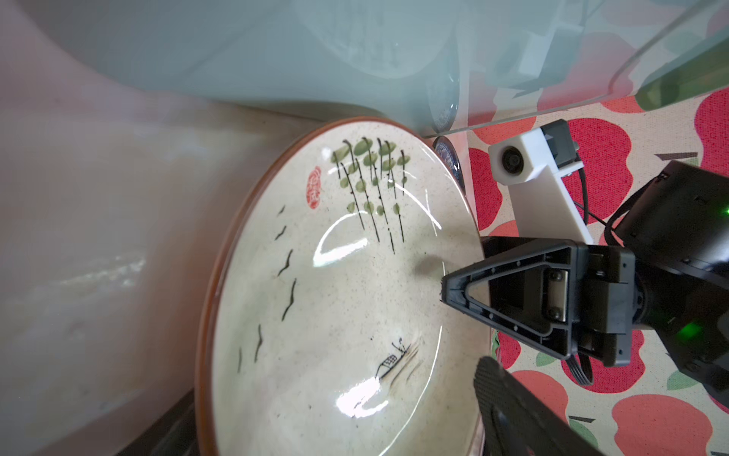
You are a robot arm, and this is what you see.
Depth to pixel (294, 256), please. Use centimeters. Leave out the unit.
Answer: 11.0
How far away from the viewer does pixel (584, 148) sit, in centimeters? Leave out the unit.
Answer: 47.7
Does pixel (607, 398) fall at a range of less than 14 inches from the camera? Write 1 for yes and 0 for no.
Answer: 0
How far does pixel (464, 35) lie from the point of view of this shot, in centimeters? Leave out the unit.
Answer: 7.0
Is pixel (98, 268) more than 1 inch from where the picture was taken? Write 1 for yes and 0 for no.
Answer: 1
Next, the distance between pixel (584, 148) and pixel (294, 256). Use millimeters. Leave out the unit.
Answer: 600
